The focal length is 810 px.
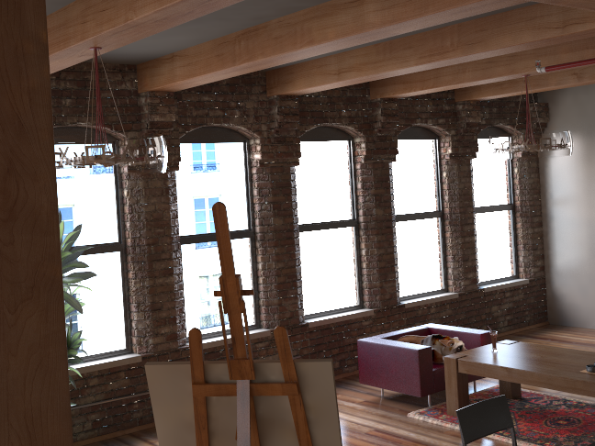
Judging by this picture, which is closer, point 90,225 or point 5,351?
point 5,351

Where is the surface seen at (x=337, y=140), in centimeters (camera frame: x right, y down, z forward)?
(46, -95, 938)

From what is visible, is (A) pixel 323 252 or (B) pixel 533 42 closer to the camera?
(B) pixel 533 42

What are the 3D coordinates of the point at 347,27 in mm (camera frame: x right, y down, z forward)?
(324, -1265, 5218)

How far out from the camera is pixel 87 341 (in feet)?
24.8

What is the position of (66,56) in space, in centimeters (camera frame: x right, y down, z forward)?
(-153, -111, 542)

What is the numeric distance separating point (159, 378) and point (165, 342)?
4924 mm

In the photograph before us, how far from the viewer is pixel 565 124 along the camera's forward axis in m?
11.0

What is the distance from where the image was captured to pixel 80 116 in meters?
7.28

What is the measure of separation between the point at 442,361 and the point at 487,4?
4278 mm

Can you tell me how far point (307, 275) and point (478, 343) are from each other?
2065 millimetres

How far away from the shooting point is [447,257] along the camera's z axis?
10415mm

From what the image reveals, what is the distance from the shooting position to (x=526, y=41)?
586 cm

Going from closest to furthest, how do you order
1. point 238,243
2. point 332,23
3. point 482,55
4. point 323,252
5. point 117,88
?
point 332,23, point 482,55, point 117,88, point 238,243, point 323,252

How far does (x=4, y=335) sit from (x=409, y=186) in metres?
8.23

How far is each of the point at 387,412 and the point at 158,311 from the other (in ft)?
7.75

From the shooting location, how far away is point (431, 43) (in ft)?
21.7

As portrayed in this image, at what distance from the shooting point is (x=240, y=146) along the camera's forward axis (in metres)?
8.57

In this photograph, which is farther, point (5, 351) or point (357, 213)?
point (357, 213)

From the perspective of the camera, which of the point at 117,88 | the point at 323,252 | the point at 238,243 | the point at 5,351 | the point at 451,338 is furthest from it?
the point at 323,252

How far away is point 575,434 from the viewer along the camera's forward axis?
660 centimetres

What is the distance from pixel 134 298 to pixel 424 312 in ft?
12.6

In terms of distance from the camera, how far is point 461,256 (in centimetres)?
1039
